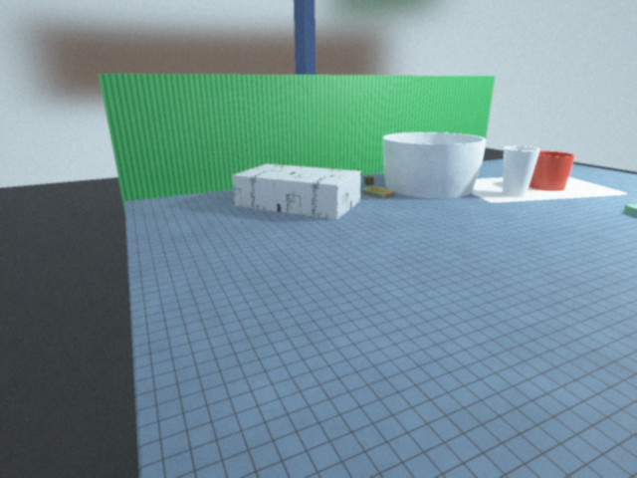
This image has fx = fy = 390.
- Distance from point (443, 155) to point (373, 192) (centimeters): 16.3
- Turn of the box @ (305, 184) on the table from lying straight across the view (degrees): 24
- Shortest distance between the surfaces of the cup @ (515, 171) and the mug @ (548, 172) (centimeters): 4.9
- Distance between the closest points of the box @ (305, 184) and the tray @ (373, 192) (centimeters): 4.9
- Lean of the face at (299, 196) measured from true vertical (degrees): 0
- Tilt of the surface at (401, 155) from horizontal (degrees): 87
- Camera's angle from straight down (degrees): 69
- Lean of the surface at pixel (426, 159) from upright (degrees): 3
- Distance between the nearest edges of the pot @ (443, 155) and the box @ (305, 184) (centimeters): 10.3
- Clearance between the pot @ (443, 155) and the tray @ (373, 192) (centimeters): 1.7
